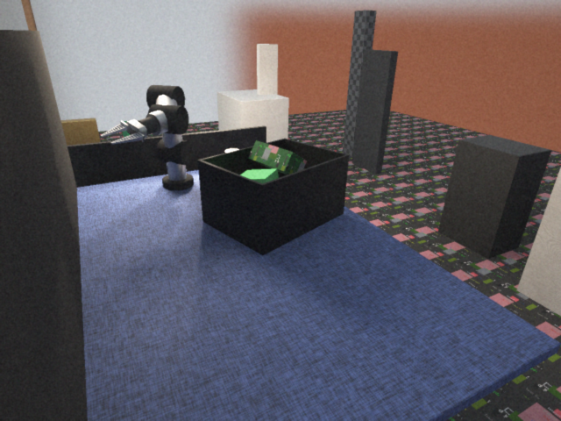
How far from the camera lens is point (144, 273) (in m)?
0.985

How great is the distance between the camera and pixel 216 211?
1179 millimetres

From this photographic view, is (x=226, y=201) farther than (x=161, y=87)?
No

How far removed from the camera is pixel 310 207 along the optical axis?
116.9cm

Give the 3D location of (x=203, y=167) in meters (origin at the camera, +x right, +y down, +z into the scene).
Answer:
(-0.240, -0.136, 1.150)

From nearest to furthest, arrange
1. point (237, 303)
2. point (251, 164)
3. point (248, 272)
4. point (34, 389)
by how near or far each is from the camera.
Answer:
point (34, 389), point (237, 303), point (248, 272), point (251, 164)

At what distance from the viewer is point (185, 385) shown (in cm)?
67.3

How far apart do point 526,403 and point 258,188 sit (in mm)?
1344

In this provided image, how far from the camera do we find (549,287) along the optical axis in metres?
1.869

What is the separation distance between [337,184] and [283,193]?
0.868ft

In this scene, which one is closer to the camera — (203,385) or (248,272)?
(203,385)

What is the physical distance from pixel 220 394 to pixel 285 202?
0.555 meters

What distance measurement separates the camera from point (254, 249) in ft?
3.579

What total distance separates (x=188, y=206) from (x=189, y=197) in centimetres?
8.2

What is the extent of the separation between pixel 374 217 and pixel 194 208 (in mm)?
1798

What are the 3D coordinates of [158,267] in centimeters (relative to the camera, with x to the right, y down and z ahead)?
(-33.5, 15.7, 100.8)

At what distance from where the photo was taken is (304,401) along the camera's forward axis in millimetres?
647

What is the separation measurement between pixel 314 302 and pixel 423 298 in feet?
0.892

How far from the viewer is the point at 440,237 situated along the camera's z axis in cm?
256.2

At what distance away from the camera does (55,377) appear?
44.8cm

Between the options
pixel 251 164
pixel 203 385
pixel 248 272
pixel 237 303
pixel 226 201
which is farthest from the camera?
pixel 251 164

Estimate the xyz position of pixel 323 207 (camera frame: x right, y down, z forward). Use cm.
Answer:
(14.1, -1.0, 122.0)
